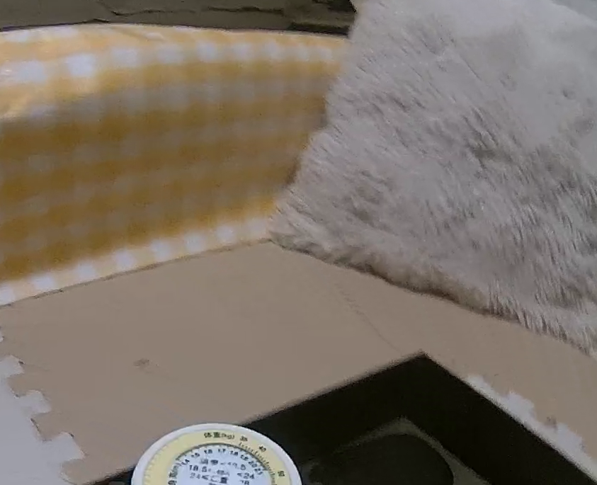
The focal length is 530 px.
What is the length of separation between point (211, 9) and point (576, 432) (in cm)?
171.9

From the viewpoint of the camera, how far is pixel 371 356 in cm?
39.7

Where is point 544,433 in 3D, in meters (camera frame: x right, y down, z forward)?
(0.184, 0.126, 0.338)

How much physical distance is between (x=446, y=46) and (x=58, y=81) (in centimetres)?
35.5

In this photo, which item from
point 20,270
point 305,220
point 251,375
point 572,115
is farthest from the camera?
point 305,220

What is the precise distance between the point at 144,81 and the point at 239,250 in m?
0.22

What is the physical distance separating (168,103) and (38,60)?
0.12 m

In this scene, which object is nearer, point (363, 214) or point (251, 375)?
point (251, 375)

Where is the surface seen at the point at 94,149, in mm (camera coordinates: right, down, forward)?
(-156, -79, 392)

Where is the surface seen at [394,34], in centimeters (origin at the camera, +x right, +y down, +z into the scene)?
(10.3, -22.0, 51.7)

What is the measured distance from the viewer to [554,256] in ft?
1.54

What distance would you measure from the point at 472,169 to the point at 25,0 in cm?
145.0

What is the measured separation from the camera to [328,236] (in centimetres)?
54.8

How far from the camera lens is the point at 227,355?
36.9 cm

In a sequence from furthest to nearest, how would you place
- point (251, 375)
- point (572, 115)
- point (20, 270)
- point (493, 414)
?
point (572, 115) > point (20, 270) > point (251, 375) > point (493, 414)

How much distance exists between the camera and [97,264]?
454 mm

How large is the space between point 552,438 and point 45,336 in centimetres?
38.4

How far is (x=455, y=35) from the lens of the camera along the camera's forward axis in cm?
48.7

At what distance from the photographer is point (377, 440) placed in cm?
25.9

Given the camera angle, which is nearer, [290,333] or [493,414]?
[493,414]

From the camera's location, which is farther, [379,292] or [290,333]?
[379,292]

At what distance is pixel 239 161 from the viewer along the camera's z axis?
52.0 centimetres

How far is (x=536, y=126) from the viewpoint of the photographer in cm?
45.9
